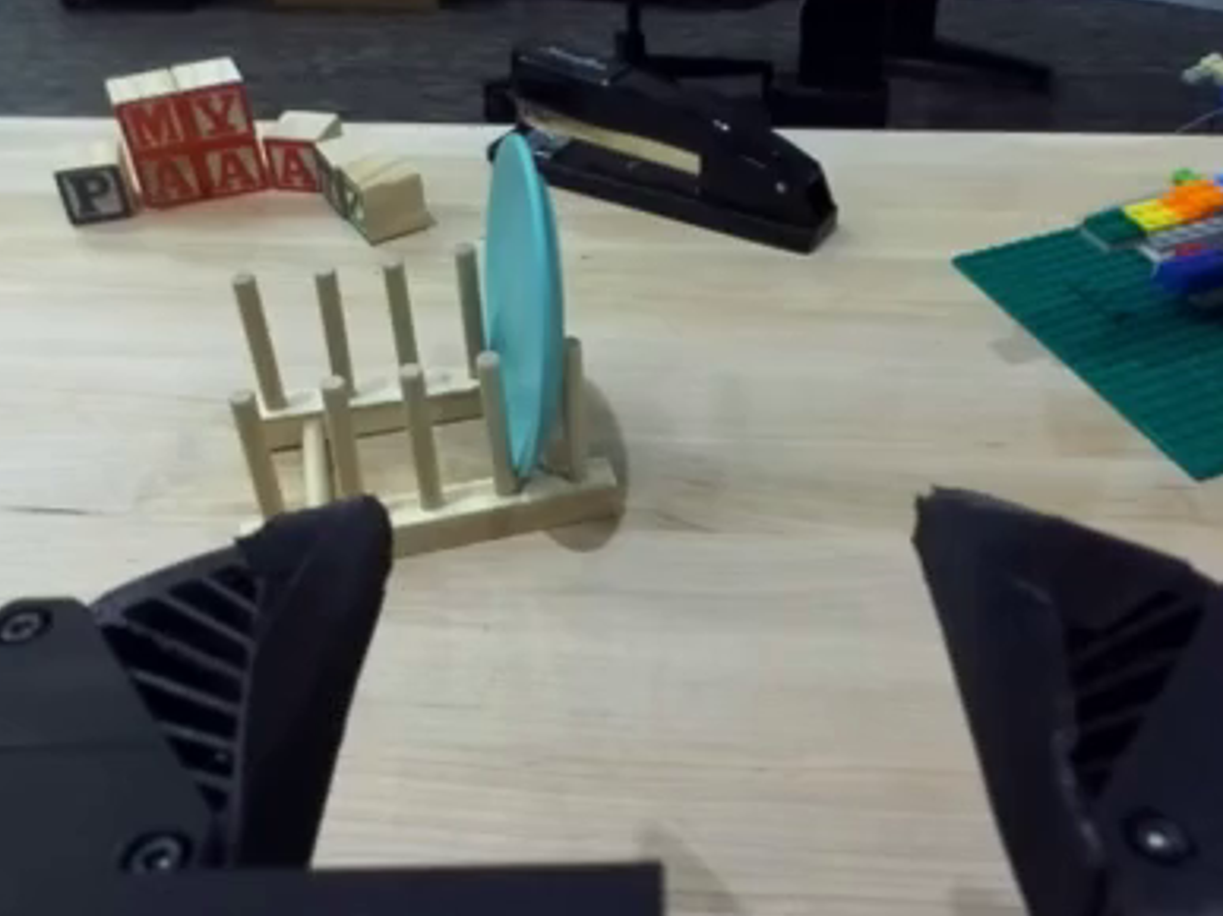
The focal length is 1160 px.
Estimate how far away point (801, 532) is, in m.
0.400
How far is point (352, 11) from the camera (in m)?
3.016
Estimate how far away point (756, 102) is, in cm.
248.1
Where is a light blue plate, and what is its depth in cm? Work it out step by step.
Pixel: (523, 247)
Edges: (523, 137), (523, 475)
Size in the image = 475 - 137 = 338 px
Actual size ≈ 10.7 cm
Depth = focal length * actual size / size in the image = 1160 * 10.7 / 338 = 36.7 cm
